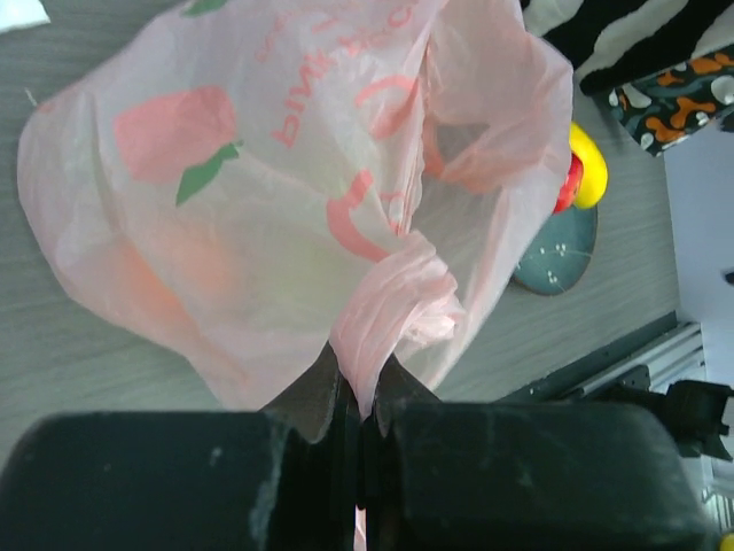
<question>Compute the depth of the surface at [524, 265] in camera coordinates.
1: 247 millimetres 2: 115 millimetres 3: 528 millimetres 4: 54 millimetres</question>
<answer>3</answer>
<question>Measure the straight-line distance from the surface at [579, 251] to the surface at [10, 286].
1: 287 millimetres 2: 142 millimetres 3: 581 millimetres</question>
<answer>3</answer>
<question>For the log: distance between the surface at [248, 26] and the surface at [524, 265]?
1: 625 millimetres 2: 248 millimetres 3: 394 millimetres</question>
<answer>3</answer>
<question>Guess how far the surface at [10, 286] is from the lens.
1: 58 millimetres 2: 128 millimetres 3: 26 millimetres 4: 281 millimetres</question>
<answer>4</answer>
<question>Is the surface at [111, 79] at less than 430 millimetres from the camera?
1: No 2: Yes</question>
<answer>2</answer>
